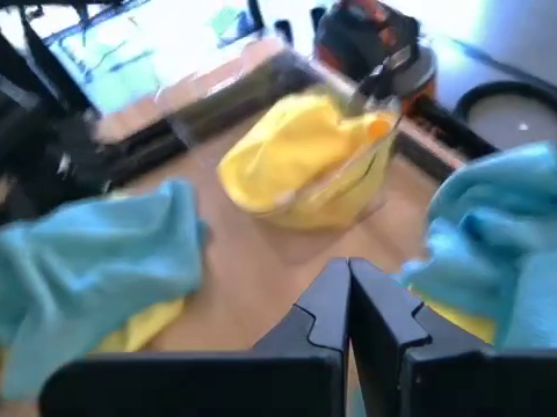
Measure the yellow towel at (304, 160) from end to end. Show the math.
Actual size ≈ 15.4 cm
Edge pixels: (286, 227), (324, 93)
Size in the image = √((324 - 286)² + (227 - 93)²) = 139 px
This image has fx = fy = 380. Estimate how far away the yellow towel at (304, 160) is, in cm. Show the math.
Depth = focal length × actual size / size in the image = 380 × 15.4 / 139 = 42.1 cm
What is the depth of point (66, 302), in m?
0.32
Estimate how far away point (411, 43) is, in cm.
122.4
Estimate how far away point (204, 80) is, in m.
0.59
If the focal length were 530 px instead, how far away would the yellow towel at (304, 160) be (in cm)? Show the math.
Depth = focal length × actual size / size in the image = 530 × 15.4 / 139 = 58.7 cm
